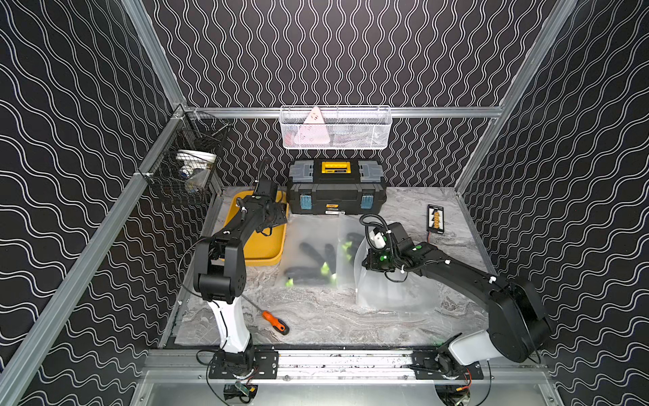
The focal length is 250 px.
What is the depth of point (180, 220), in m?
0.96
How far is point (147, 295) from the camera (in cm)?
76.6
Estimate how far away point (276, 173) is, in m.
1.21
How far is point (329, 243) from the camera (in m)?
1.00
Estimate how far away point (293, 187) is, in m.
1.00
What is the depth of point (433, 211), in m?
1.12
